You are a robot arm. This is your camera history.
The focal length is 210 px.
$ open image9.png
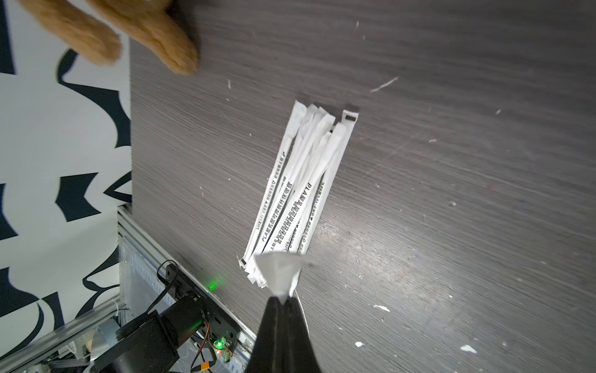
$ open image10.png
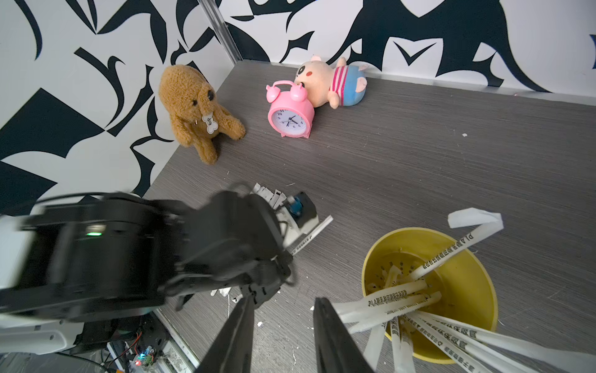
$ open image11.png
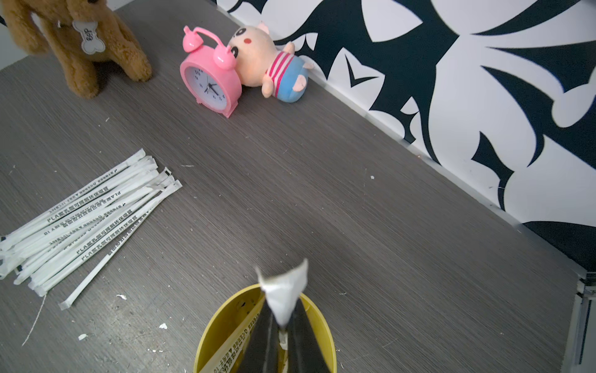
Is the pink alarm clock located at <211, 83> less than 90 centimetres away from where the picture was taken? yes
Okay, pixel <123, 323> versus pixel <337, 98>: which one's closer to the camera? pixel <123, 323>
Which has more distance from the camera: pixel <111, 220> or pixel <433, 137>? pixel <433, 137>
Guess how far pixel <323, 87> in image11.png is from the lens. ~49.6 centimetres
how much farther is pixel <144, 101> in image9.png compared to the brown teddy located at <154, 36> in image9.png ~12.5 centimetres
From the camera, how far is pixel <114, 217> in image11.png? ~34.3 centimetres
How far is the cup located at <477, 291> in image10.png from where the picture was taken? ~21.0 centimetres
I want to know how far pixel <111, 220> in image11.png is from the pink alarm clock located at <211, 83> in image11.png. ~27.1 centimetres
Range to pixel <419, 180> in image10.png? ~39.9 centimetres
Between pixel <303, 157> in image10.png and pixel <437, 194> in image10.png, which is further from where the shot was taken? pixel <303, 157> in image10.png
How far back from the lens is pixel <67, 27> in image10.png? ~45.0 centimetres
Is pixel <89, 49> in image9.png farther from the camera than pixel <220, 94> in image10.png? no
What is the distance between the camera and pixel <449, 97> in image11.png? ~35.7 centimetres
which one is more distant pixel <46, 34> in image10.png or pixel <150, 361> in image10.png pixel <46, 34> in image10.png
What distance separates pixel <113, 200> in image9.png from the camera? ~50.9 centimetres
